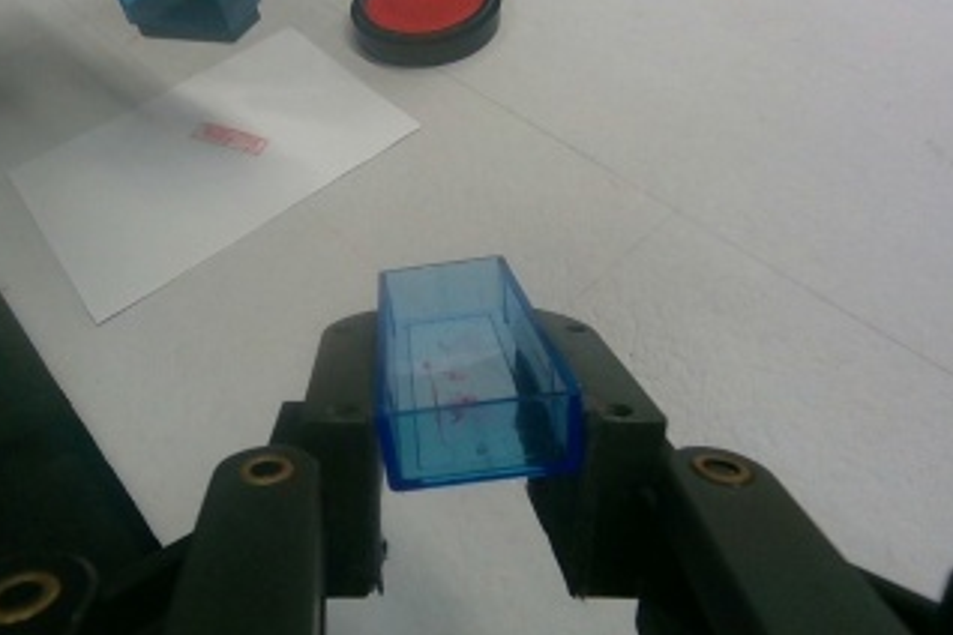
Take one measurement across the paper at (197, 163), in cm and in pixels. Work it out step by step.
Actual size ≈ 14.4 cm
Endpoints: (55, 247), (347, 75)
Apparent size = √((347 − 55)² + (247 − 75)²) = 339 px
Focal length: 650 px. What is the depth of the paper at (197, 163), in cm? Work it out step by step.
Depth = focal length × actual size / apparent size = 650 × 14.4 / 339 = 27.6 cm
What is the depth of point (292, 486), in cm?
6.9
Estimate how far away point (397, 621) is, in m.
0.168
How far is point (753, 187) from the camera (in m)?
0.233
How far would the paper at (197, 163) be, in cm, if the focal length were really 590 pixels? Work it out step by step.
Depth = focal length × actual size / apparent size = 590 × 14.4 / 339 = 25.1 cm
